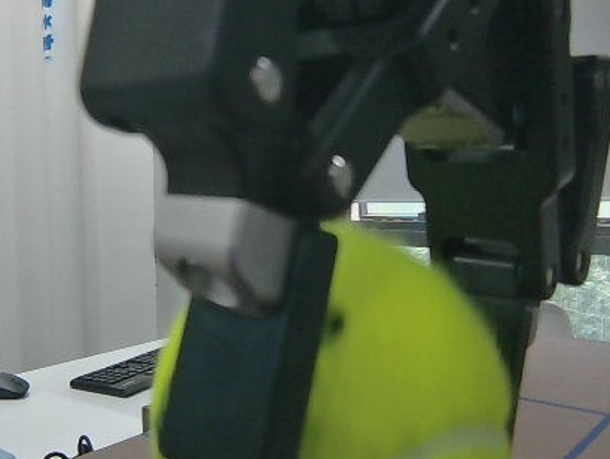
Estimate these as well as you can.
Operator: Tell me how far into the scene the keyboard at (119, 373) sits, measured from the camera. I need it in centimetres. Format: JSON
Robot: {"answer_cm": 133.5}
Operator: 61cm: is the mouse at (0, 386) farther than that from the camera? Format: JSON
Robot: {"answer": true}
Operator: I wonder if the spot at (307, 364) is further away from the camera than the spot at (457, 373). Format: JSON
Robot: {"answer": false}
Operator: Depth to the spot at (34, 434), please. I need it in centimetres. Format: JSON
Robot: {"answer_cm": 104.4}
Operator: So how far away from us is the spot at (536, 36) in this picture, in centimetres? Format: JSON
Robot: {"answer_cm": 14.8}
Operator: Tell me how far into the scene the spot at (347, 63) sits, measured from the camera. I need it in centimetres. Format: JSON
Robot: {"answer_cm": 11.0}
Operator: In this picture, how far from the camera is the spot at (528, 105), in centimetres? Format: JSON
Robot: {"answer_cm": 15.3}
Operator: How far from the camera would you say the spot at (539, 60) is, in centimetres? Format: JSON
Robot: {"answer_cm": 14.9}
